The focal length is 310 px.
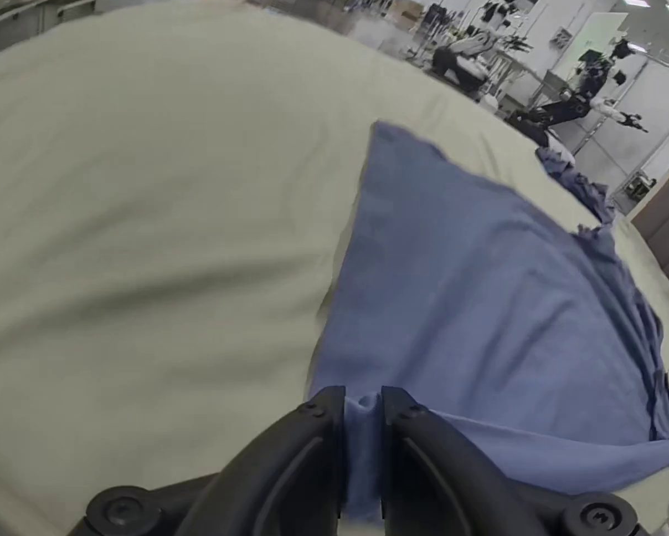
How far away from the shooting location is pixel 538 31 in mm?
3815

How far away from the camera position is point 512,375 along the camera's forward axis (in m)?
0.20

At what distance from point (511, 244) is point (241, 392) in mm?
300

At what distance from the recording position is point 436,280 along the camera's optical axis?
0.776 feet

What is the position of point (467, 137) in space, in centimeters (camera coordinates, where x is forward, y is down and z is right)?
(56.7, -26.8, 26.9)

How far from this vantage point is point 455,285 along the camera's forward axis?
0.773ft

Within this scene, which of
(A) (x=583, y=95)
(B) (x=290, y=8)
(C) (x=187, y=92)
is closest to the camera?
(C) (x=187, y=92)

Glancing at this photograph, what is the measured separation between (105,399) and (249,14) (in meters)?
0.94

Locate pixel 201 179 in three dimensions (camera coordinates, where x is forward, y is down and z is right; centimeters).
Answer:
(23.2, -6.9, -10.8)

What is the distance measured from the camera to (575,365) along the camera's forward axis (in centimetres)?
22.5

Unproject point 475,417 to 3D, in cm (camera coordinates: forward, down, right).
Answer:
(17.1, 9.5, 8.6)

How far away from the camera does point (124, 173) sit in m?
0.21

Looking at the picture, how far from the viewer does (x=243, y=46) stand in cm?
46.5

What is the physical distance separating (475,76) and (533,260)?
13.342ft

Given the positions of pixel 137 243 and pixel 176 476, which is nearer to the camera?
pixel 176 476

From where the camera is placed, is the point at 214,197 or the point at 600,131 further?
the point at 600,131

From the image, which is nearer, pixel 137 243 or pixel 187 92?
pixel 137 243

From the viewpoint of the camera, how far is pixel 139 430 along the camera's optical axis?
0.12 m

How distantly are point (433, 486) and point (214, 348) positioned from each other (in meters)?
0.14

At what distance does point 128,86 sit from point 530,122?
2.84m

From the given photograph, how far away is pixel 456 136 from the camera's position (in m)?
0.54

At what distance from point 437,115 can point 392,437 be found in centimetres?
65.1

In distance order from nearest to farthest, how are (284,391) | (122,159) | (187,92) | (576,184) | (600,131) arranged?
1. (284,391)
2. (122,159)
3. (187,92)
4. (576,184)
5. (600,131)
